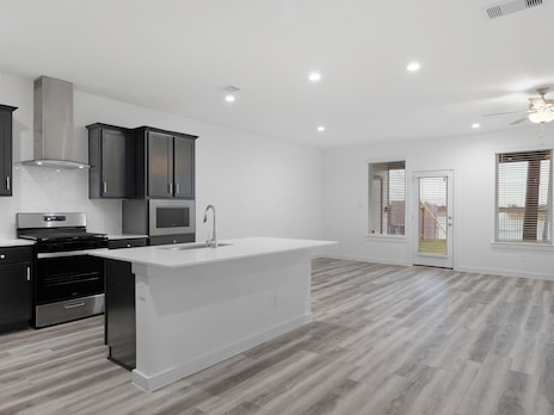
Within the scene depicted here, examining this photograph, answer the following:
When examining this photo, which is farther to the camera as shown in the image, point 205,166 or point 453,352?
point 205,166

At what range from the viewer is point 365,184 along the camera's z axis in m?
9.12

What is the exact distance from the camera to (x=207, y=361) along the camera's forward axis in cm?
298

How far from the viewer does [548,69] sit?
4.20m

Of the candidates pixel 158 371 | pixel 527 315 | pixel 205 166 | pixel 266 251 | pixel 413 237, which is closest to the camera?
pixel 158 371

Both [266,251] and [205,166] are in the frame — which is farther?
[205,166]

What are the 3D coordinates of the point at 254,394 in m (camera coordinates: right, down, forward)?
(-0.15, 1.29, 2.55)

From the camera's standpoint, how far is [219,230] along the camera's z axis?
6.94 meters

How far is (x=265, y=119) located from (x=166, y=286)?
449 cm

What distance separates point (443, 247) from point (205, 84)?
6.27 meters

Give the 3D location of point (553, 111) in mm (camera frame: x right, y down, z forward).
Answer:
(3534, -1228, 4873)

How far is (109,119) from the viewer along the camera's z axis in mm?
5219

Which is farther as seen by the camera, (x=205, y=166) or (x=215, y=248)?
(x=205, y=166)

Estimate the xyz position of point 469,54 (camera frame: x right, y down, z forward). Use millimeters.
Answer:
(1913, -1523, 3773)

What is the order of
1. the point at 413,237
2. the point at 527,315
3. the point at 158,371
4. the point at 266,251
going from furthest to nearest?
the point at 413,237 → the point at 527,315 → the point at 266,251 → the point at 158,371

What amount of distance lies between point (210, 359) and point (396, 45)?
3300 millimetres

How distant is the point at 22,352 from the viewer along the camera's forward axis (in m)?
3.25

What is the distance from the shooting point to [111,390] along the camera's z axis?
257 centimetres

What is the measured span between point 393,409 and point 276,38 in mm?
3111

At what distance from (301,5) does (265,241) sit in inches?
90.4

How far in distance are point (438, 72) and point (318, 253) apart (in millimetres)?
5949

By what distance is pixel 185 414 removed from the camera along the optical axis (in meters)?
2.29

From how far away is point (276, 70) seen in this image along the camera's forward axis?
4221 mm
